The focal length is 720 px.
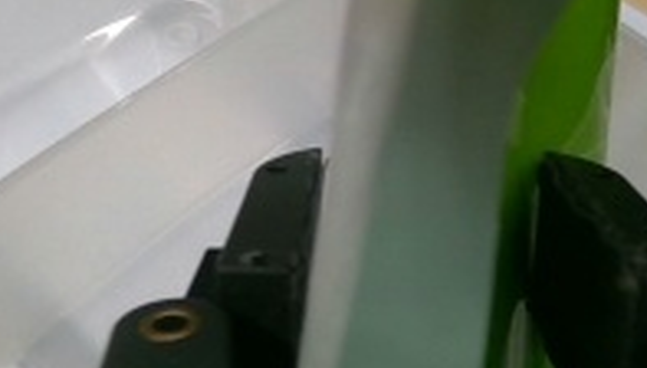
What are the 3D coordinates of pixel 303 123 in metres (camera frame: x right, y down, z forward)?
(-0.006, -0.020, 0.236)

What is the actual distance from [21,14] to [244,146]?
8.4 centimetres

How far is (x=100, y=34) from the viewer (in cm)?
25.7

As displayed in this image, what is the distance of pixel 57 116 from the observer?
241 millimetres

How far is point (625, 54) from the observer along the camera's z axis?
0.526 ft

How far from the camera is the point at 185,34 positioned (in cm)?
26.0

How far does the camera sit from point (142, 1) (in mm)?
261

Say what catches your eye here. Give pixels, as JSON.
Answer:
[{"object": "green packet", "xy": [454, 254]}]

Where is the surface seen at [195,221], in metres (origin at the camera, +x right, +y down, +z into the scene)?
(-0.038, 0.011, 0.220)

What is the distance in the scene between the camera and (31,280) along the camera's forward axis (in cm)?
18.2

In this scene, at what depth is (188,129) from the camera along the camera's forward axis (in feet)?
0.632

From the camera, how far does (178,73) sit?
0.573ft
